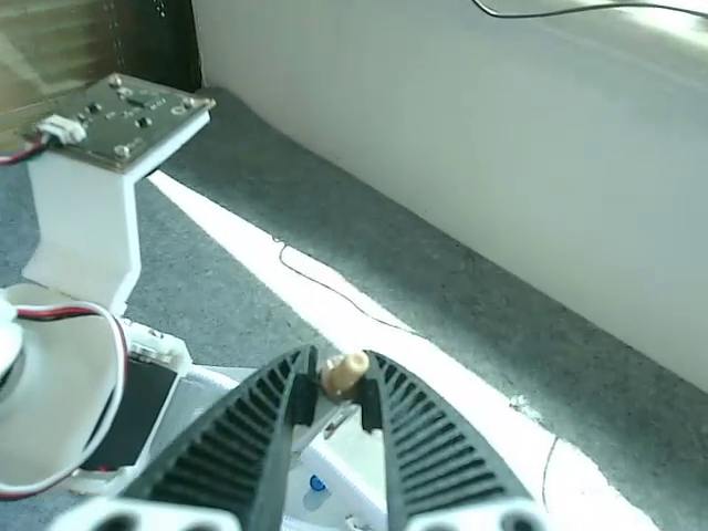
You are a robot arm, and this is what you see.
### Give the depth of the point at x=518, y=402 relative to the camera.
(A) 41.9cm
(B) 69.0cm
(A) 41.9cm

### In this picture, how far from the camera is the white wall at x=498, y=143?
(A) 12.4cm
(B) 87.7cm
(C) 45.6cm
(D) 23.8cm
(C) 45.6cm

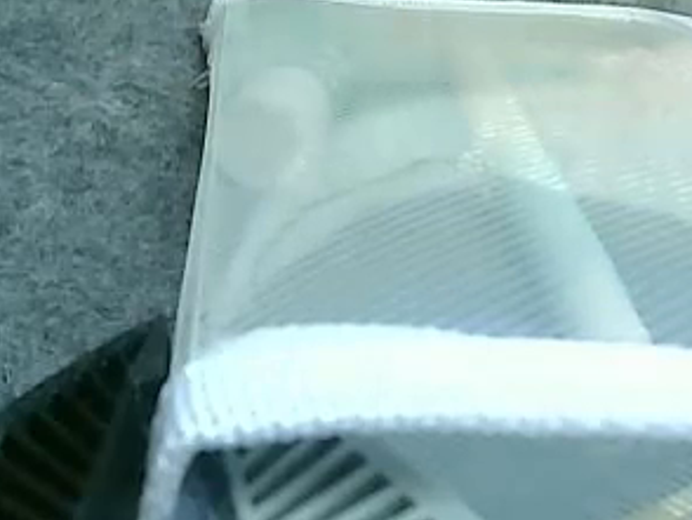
### Give the depth of the point at x=34, y=323 relative to the camera.
(A) 58.2cm
(B) 13.1cm
(C) 27.6cm
(C) 27.6cm

### In this picture, how far from the camera is the point at x=135, y=309?
(A) 14.3cm
(B) 28.0cm
(B) 28.0cm

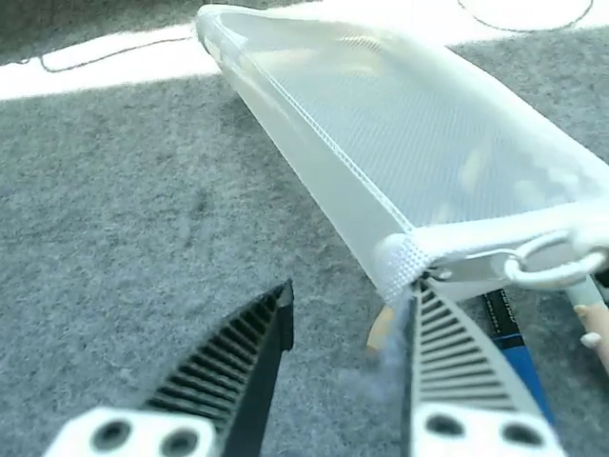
### Give the depth of the blue pen at x=514, y=344 relative to the camera.
(A) 3.6cm
(B) 6.3cm
(C) 18.9cm
(D) 10.9cm
(C) 18.9cm

### In this picture, how far from the camera is the point at x=587, y=390?
(A) 37.2cm
(B) 18.8cm
(C) 145.2cm
(D) 73.5cm
(B) 18.8cm

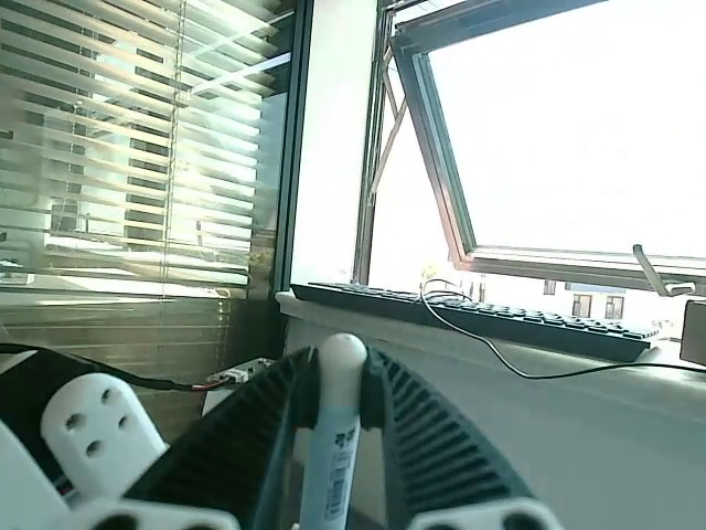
### Give the depth of the white pen at x=333, y=441 relative to the camera.
(A) 3.5cm
(B) 12.7cm
(C) 1.8cm
(D) 6.7cm
(B) 12.7cm

### In this picture, how far from the camera is the point at x=370, y=207?
(A) 48.9cm
(B) 94.2cm
(C) 25.4cm
(D) 181.3cm
(B) 94.2cm

